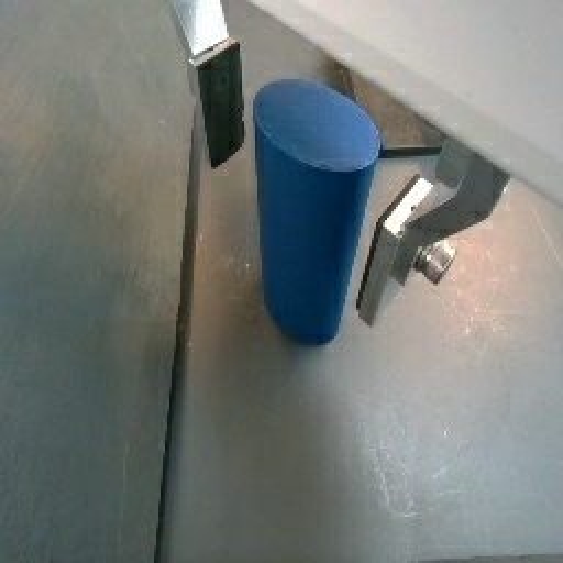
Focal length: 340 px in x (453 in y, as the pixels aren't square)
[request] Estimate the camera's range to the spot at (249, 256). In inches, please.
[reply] approx. 9.1 inches
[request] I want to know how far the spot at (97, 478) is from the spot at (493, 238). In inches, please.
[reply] approx. 10.1 inches
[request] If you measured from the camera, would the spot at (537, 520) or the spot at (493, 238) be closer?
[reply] the spot at (537, 520)
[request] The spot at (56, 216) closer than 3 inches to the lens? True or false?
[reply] false
